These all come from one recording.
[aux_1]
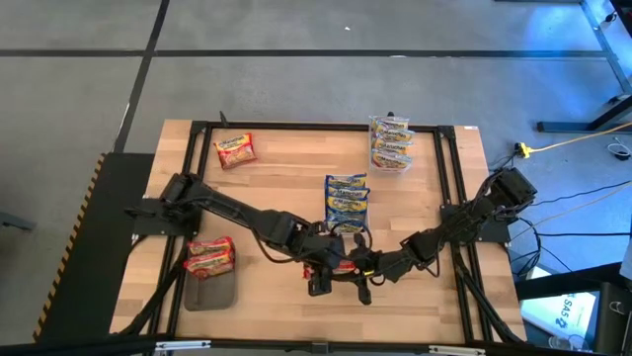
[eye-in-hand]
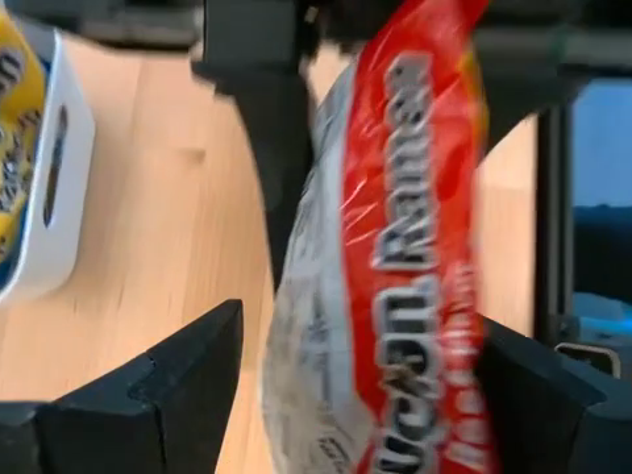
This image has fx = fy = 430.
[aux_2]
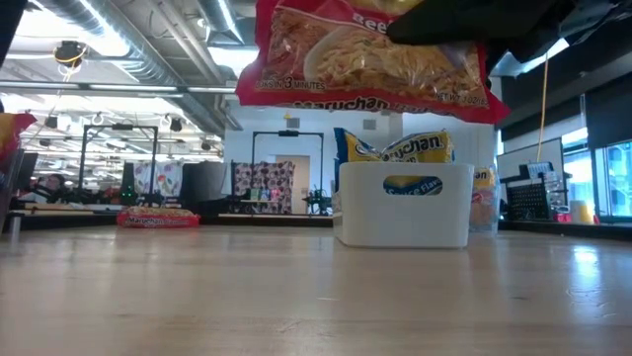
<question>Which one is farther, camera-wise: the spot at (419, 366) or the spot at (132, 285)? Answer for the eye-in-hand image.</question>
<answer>The spot at (132, 285)</answer>
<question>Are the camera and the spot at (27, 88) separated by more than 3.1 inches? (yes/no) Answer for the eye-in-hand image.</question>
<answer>Yes</answer>
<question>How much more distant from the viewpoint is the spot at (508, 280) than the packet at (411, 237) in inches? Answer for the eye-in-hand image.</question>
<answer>Approximately 9.0 inches</answer>
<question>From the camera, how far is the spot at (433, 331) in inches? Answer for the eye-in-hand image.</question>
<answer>Approximately 2.9 inches</answer>
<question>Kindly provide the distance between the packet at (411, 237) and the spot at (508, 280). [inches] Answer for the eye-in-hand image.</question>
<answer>Approximately 10.2 inches</answer>
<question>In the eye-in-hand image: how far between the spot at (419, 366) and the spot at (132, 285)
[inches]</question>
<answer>Approximately 8.4 inches</answer>
